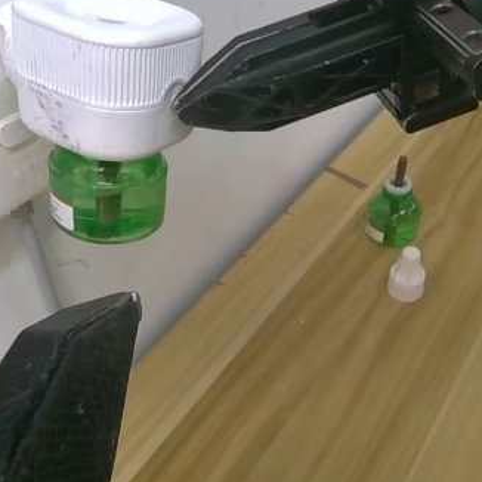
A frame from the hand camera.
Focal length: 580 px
Operator: Is the green liquid bottle at column 105, row 201 more than 2 cm in width? Return a boolean.
Robot: true
Operator: At what distance from the camera does the green liquid bottle at column 105, row 201 appear in centimeters? Round it. Leave out the unit.
Robot: 19
